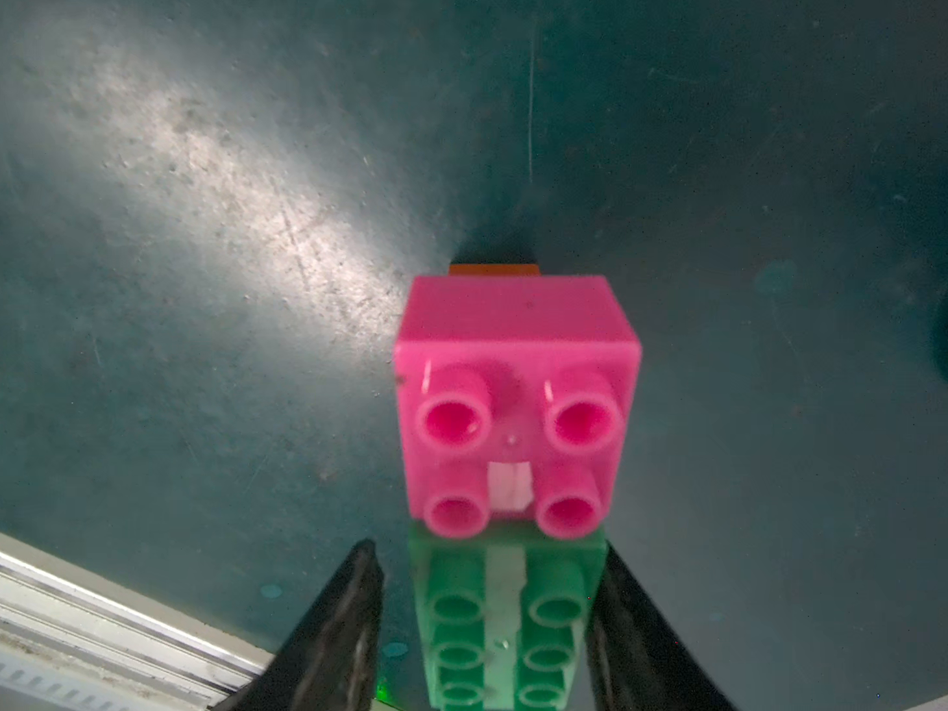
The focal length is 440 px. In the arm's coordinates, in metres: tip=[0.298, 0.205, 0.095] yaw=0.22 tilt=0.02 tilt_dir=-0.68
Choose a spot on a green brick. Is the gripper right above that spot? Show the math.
Green brick: pixel (505, 586)
Going straight down, the gripper lands at: (467, 569)
Error right in the image ≈ 0.006 m
Error up in the image ≈ 0.015 m (as if seen from straight overhead; perspective puts the point's pixel below the landing spot)
Image right, in the arm's axes = (cos(yaw), sin(yaw)) = (cos(0.22), sin(0.22)) = (0.976, 0.218)
Image up, in the arm's axes = (-sin(yaw), cos(yaw)) = (-0.218, 0.976)
Move = error right · image right + error up · image up = 0.006 · (0.976, 0.218) + 0.015 · (-0.218, 0.976) = (0.003, 0.016) m
Target = tip + move = (0.298, 0.205) + (0.003, 0.016) = (0.301, 0.221) m
Distance to move = √(0.003² + 0.016²) = 0.016 m
Lined up (within 0.02 m)? 0.016 < 0.02, so yes
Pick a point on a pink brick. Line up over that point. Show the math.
Pink brick: pixel (518, 353)
Going straight down, the gripper lands at: (467, 569)
Error right in the image ≈ 0.007 m
Error up in the image ≈ 0.057 m
Image right, in the arm's axes = (cos(yaw), sin(yaw)) = (cos(0.22), sin(0.22)) = (0.976, 0.218)
Image up, in the arm's axes = (-sin(yaw), cos(yaw)) = (-0.218, 0.976)
Move = error right · image right + error up · image up = 0.007 · (0.976, 0.218) + 0.057 · (-0.218, 0.976) = (-0.006, 0.057) m
Target = tip + move = (0.298, 0.205) + (-0.006, 0.057) = (0.292, 0.262) m
Distance to move = √((-0.006)² + 0.057²) = 0.057 m
Lined up before the move (within 0.02 m)? 0.057 ≥ 0.02, so no
